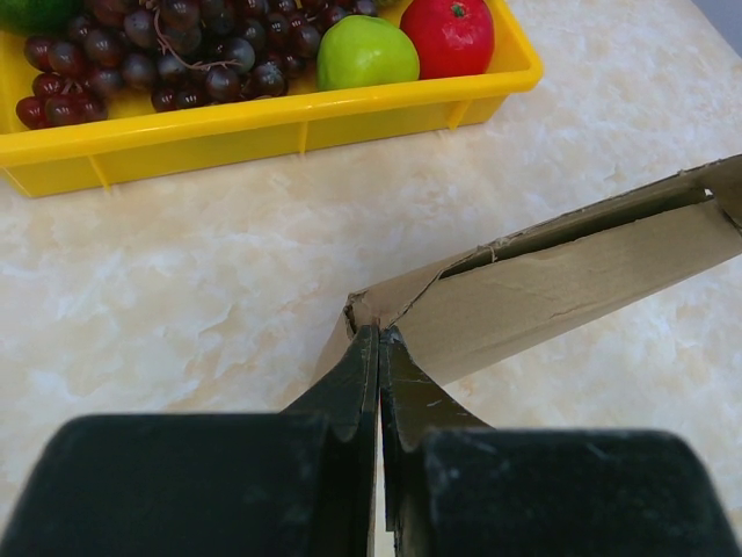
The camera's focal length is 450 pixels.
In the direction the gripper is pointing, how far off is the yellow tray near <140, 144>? around 129 millimetres
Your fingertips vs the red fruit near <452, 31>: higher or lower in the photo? lower
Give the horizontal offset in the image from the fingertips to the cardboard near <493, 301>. right 41 millimetres
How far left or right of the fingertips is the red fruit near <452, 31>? right 50 millimetres
